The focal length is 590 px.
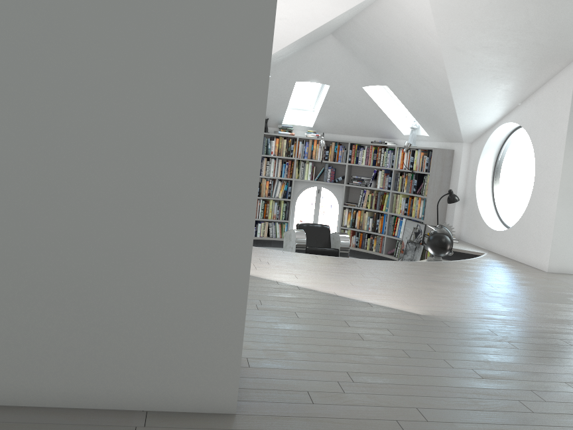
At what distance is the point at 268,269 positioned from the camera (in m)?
5.44

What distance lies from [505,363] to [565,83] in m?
4.54

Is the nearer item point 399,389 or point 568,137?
point 399,389

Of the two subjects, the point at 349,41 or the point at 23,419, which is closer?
the point at 23,419

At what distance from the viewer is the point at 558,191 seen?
22.5 ft

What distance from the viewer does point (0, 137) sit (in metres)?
2.18

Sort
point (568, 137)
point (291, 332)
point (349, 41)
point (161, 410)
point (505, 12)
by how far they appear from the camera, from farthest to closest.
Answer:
1. point (349, 41)
2. point (568, 137)
3. point (505, 12)
4. point (291, 332)
5. point (161, 410)

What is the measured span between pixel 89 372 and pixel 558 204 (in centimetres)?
602

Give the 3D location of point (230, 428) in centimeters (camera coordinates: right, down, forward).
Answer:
(-22, 84, 234)

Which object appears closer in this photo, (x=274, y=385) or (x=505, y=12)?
(x=274, y=385)

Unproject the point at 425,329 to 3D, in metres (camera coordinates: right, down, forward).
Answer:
(0.94, 0.77, 4.03)

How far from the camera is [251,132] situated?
7.65 feet

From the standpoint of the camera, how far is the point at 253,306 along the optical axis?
4112mm

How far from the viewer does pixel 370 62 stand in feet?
28.2

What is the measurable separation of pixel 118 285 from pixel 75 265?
0.60 feet

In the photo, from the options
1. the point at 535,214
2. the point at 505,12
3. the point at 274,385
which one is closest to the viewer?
the point at 274,385

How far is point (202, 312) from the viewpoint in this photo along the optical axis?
239 centimetres

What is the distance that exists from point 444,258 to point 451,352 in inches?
186

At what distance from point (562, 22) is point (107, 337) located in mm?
5671

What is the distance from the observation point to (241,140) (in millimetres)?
2329

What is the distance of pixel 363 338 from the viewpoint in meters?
3.68

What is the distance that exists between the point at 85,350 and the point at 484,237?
7053 mm

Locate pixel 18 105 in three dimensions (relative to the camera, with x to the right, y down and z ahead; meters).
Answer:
(-1.01, -0.41, 2.18)
